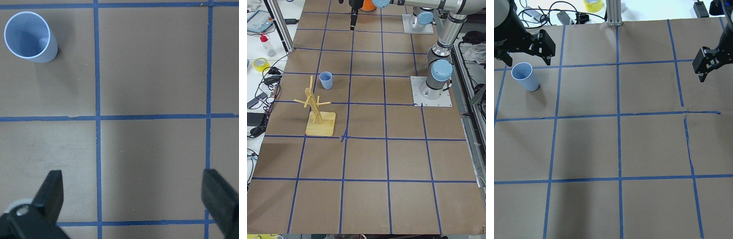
Operator: i need the depth for the cup located at <30, 42>
Measure in centimeters. No need to be exact.
Robot: 48
Operator: how far between point <98, 201> and the cup located at <30, 42>
Measure in centimeters. No need to be exact.
Robot: 37
Operator: Point <151, 67> — depth (centimeters)? No need to be exact.
Robot: 50
Operator: Check whether the distance from the camera to point <196, 41> is below 100cm. Write 1 for yes and 0 for no.
Robot: 1
Operator: Looking at this photo, what's the depth of point <9, 200> (centimeters)? No need to be exact.
Robot: 51
Operator: Is the camera more than 20cm away from point <111, 206>? Write 1 for yes and 0 for no.
Robot: 1
Operator: Checking: how far is point <86, 168> from my camera right now (centimeters)? No need to be exact.
Robot: 51
Operator: How far away does point <98, 201> sit from the point where this was shot (centimeters)? No need to be exact.
Robot: 52
